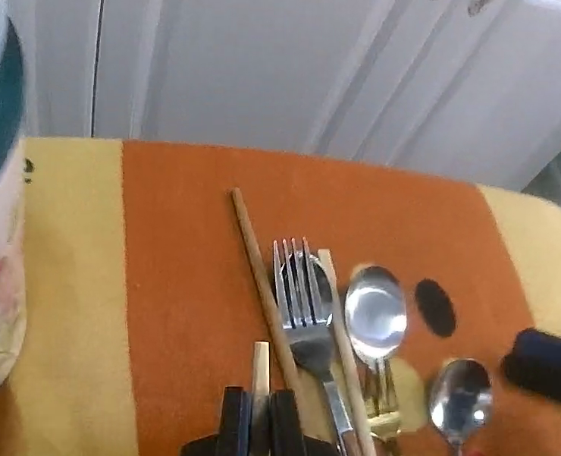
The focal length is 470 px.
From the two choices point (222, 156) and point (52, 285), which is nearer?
point (52, 285)

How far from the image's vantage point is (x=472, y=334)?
0.260 m

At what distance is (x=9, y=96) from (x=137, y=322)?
12.4cm

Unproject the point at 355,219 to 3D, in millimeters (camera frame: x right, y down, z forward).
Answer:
(45, -6, 281)

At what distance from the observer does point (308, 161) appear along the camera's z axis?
29.8cm

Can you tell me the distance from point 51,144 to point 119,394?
14.8 cm

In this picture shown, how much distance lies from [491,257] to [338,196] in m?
0.121

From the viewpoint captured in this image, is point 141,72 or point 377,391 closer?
point 377,391

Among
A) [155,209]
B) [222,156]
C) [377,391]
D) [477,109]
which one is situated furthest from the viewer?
[477,109]

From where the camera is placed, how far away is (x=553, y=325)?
292mm

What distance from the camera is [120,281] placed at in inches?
8.16

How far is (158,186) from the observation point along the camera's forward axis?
0.812 ft

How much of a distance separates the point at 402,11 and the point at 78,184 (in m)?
0.527

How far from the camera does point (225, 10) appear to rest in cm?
55.7

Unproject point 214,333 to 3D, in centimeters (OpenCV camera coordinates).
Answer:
(-3.0, 4.8, 20.8)

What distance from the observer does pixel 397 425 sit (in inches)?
8.21

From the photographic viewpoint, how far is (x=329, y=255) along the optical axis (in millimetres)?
256

